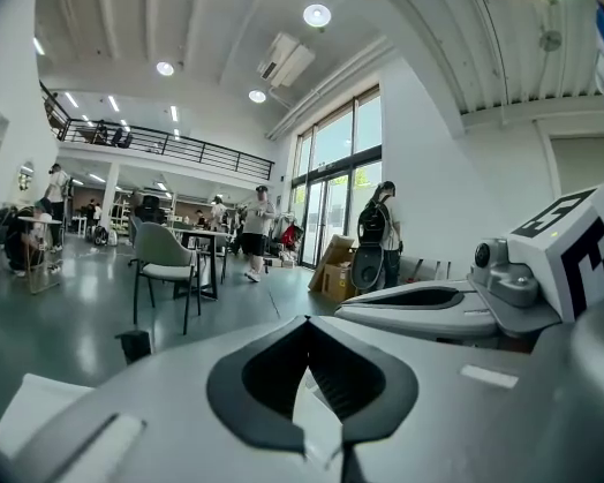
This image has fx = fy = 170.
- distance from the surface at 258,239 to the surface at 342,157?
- 2.77 m
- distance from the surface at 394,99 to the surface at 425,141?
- 1.16 m
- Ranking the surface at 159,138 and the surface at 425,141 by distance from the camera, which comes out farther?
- the surface at 159,138
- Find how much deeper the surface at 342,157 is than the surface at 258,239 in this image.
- 0.91 m
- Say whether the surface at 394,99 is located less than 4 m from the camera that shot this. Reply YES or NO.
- YES
